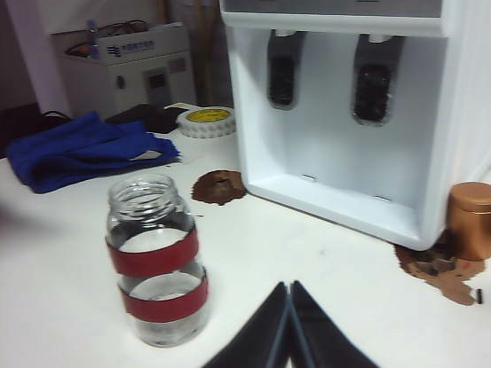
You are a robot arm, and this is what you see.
Is the copper cylinder seen at (474,205) closer to the right or left edge of the photo?
right
If the box drawn around the bottle seen at (153,245) is expanded until it covers the copper cylinder seen at (474,205) too, which vertical edge of the box stays where it was, the left or right one?
left
When adding a border on one side to centre the bottle seen at (153,245), which side gets the border, left or right?
left
